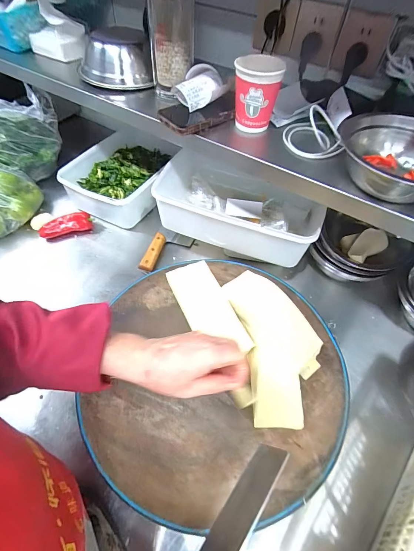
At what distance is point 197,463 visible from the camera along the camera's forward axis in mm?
374

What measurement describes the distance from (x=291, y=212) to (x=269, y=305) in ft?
0.83

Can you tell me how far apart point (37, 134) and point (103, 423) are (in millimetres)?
779

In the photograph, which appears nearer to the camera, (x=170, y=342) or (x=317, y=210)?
(x=170, y=342)

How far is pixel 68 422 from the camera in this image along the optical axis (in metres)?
0.46

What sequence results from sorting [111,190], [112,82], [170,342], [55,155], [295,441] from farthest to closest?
[55,155] → [111,190] → [112,82] → [295,441] → [170,342]

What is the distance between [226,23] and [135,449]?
910 millimetres

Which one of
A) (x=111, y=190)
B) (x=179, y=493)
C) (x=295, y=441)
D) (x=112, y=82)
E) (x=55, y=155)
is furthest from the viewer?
(x=55, y=155)

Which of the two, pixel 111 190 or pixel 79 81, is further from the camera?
pixel 111 190

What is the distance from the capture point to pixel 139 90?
0.57m

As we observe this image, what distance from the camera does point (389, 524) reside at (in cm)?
38.0

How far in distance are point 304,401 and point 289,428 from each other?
0.154 feet

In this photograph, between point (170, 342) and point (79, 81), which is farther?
point (79, 81)

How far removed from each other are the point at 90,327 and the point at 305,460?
329mm

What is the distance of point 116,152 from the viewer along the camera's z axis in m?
0.82

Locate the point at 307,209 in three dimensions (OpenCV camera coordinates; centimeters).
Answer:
(21.4, -14.0, 60.5)

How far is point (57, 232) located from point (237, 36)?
27.45 inches

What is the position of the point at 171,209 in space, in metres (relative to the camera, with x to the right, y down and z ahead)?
(-0.068, -0.126, 0.541)

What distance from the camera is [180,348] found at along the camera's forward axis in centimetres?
29.2

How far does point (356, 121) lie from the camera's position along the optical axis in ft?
1.28

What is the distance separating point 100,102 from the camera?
57.3 cm

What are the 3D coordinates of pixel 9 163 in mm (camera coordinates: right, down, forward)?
(-525, -298, 757)

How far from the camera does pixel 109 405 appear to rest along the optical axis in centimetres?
41.1
